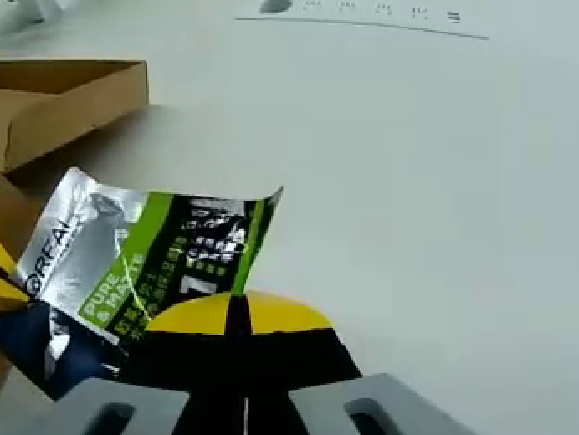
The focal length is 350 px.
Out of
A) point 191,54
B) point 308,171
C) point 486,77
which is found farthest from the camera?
point 191,54

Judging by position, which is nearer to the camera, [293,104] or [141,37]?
[293,104]

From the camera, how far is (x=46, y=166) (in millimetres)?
277

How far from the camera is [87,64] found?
27.3 centimetres

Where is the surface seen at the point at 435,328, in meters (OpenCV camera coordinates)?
(0.085, 0.067, 0.186)

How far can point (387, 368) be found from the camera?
0.590 feet

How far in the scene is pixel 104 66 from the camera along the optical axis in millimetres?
269

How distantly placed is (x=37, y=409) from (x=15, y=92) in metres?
0.359

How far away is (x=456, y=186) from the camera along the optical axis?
227 millimetres

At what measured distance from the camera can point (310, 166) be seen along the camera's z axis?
0.248m

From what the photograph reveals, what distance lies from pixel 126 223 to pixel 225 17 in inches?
12.12

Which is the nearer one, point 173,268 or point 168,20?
point 173,268

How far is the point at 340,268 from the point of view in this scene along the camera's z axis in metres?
0.211

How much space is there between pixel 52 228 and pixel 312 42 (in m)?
0.284

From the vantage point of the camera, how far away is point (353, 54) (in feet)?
0.994

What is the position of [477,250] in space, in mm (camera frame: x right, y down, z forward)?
(120, 26, 204)

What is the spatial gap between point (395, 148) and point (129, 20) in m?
0.400

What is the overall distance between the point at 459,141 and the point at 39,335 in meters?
0.290

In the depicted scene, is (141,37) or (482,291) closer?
(482,291)

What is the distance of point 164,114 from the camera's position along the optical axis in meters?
0.290

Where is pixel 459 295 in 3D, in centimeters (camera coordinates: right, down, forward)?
(10.2, 5.1, 19.3)

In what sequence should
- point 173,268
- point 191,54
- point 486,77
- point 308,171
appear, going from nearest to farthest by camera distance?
1. point 173,268
2. point 308,171
3. point 486,77
4. point 191,54

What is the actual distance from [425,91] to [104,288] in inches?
10.80
